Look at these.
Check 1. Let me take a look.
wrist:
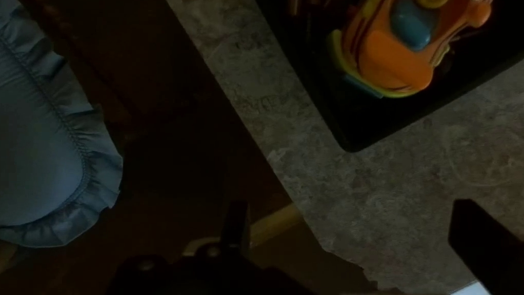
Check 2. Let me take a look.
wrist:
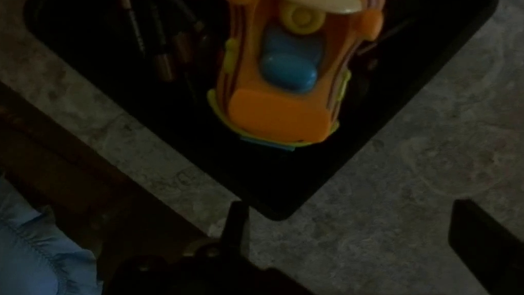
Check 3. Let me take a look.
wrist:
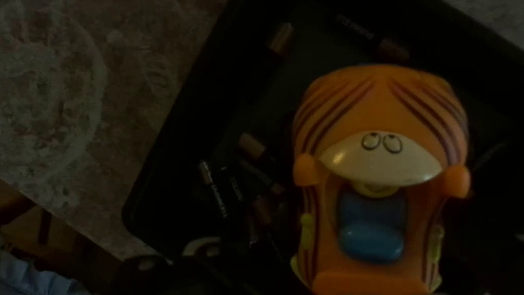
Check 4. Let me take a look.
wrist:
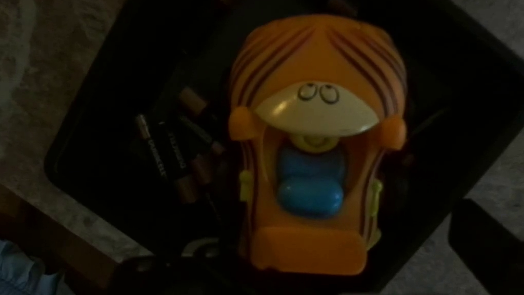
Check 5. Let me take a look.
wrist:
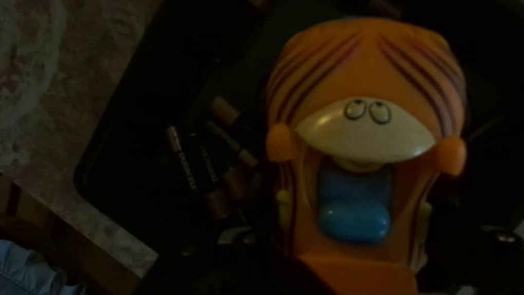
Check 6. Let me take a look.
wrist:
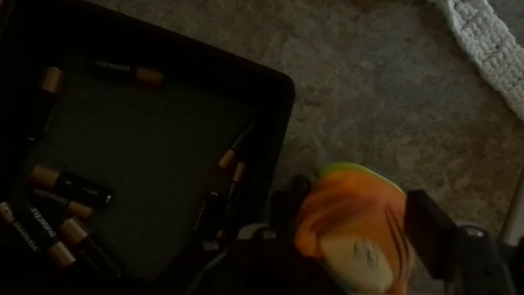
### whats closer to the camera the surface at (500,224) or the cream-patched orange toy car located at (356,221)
the cream-patched orange toy car located at (356,221)

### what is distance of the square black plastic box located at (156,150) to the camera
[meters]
approximately 0.267 m

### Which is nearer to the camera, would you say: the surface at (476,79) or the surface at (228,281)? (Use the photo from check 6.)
the surface at (228,281)

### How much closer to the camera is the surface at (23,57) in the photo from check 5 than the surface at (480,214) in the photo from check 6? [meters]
0.061 m

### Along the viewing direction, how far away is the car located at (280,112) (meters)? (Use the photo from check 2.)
approximately 0.177 m

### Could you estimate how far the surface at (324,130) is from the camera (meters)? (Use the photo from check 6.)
approximately 0.287 m

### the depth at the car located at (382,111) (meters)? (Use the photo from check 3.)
approximately 0.157 m

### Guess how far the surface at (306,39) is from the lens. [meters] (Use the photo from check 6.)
approximately 0.292 m

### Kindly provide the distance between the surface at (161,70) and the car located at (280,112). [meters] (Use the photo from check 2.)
approximately 0.090 m

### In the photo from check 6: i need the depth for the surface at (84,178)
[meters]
approximately 0.260 m

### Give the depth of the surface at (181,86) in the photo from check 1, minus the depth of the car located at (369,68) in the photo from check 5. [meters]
0.750 m

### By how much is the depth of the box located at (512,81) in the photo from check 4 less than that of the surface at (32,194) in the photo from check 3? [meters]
0.109 m

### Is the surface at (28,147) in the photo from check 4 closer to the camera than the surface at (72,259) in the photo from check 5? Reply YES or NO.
YES

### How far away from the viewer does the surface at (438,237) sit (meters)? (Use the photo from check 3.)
approximately 0.162 m

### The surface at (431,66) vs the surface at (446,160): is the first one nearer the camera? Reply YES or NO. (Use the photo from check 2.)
YES

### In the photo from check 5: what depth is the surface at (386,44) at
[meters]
approximately 0.142 m

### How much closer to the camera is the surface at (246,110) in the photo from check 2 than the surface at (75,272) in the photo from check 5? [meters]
0.236 m

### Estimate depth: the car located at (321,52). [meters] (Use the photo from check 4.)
approximately 0.156 m

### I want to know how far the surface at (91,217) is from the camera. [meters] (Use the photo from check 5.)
approximately 0.244 m

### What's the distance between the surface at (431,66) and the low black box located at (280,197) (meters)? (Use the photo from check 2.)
approximately 0.120 m

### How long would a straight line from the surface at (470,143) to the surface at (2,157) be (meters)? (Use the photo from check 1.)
approximately 0.478 m

